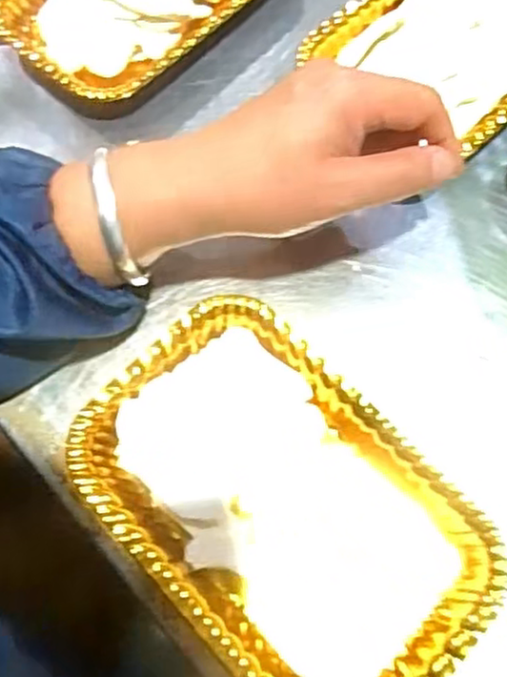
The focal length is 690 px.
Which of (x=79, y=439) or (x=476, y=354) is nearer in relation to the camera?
(x=79, y=439)

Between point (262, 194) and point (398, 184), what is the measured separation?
6.4 cm

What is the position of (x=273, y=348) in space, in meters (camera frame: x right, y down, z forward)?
(0.010, 0.003, 0.349)

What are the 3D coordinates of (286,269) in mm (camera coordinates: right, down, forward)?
(18, -39, 376)

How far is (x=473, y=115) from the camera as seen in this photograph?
15.14 inches

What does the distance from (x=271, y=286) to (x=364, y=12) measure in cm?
19.0

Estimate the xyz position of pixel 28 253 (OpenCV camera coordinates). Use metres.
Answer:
(-0.095, -0.037, 0.295)

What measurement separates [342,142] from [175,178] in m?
0.074

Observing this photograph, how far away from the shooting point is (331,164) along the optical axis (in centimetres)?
28.8

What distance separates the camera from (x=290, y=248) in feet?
1.248

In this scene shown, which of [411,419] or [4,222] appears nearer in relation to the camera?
[4,222]

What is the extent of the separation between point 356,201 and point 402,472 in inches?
5.03

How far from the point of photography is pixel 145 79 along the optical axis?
1.257 feet

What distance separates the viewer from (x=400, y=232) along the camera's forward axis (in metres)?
0.382

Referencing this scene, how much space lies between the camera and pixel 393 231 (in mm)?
383

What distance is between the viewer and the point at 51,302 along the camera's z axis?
1.015 feet

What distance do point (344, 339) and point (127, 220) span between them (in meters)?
0.130

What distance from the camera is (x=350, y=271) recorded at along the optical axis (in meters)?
0.376

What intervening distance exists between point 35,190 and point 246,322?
0.119 meters

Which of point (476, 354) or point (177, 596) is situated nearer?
point (177, 596)

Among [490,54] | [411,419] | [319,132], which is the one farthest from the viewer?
[490,54]

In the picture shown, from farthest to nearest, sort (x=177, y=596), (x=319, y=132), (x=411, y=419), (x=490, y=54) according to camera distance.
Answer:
(x=490, y=54)
(x=411, y=419)
(x=177, y=596)
(x=319, y=132)

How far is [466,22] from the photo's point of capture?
0.408m
